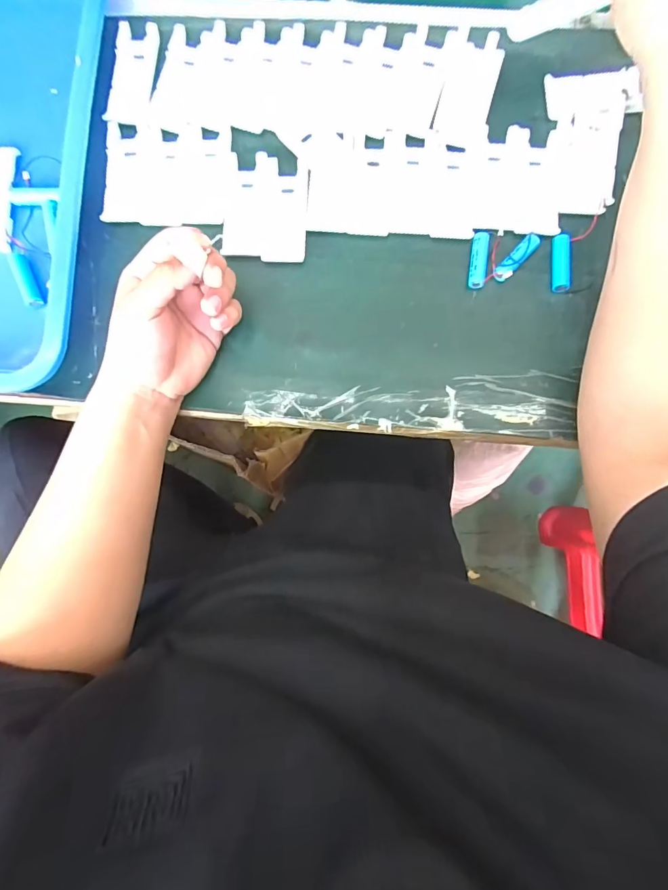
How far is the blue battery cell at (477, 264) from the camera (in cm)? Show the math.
Opposite edges: (482, 231), (475, 290)
Actual size: about 5.4 cm
Size in the image = sqrt((482 - 475)^2 + (290 - 231)^2) = 59 px
Focal length: about 420 px
Depth = focal length * actual size / size in the image = 420 * 5.4 / 59 = 38.4 cm
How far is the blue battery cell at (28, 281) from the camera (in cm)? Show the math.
Opposite edges: (14, 250), (36, 306)
Actual size: about 5.6 cm
Size in the image = sqrt((36 - 14)^2 + (306 - 250)^2) = 60 px
Depth = focal length * actual size / size in the image = 420 * 5.6 / 60 = 39.2 cm
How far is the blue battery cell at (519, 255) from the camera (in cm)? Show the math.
Opposite edges: (538, 236), (494, 280)
Actual size: about 5.7 cm
Size in the image = sqrt((538 - 494)^2 + (280 - 236)^2) = 62 px
Depth = focal length * actual size / size in the image = 420 * 5.7 / 62 = 38.6 cm
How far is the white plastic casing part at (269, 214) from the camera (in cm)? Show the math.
Opposite edges: (265, 152), (265, 262)
Actual size: about 10.4 cm
Size in the image = 262 - 152 = 110 px
Depth = focal length * actual size / size in the image = 420 * 10.4 / 110 = 39.7 cm
